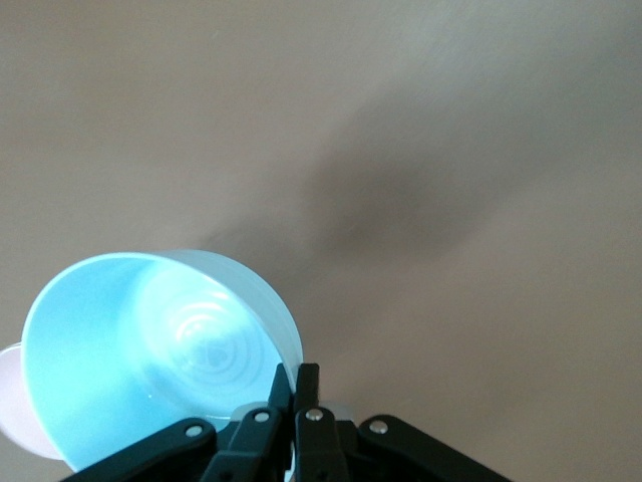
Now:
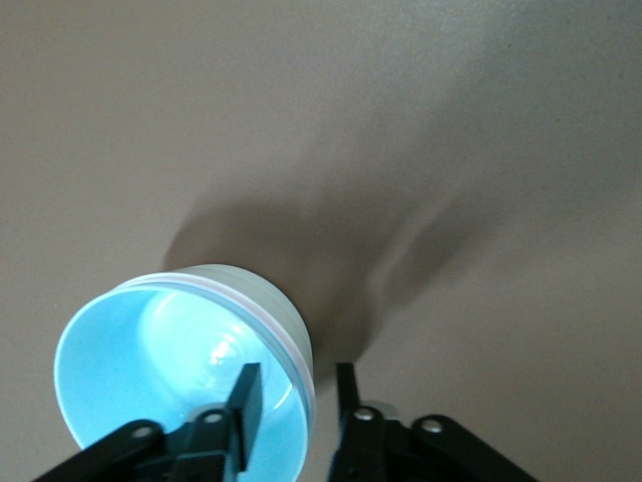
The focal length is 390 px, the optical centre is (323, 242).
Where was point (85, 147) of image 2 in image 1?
[20, 242]
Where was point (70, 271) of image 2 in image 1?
out of view
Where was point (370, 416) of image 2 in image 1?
on the gripper
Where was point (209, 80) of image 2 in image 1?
[100, 240]
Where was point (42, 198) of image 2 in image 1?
out of view
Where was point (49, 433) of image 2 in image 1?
out of view
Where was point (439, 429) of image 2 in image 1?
on the gripper
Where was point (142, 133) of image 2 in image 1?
[57, 249]
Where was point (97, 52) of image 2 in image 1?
[41, 201]
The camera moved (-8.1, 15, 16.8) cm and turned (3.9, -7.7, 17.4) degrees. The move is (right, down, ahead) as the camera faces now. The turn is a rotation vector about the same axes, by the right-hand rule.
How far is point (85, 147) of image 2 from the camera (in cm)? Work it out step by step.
Match in image 1: (20, 242)
Lens distortion: small
With the camera's turn undone = (20, 242) rotated by (-3.9, 7.7, -17.4) degrees = (110, 343)
Disparity in y = 343 - 147 = 196 px
Pixels from centre = 343 - 242 = 101 px
Depth = (focal length * move down - pixels from centre * move ahead) / disparity = (390 * 15 - 101 * 16.8) / 196 = (5850 - 1696.8) / 196 = 4153.2 / 196 = 21.2 cm
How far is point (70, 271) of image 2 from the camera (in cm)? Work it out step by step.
Match in image 1: out of view, so can't triangulate
Depth ~ 23.1 cm
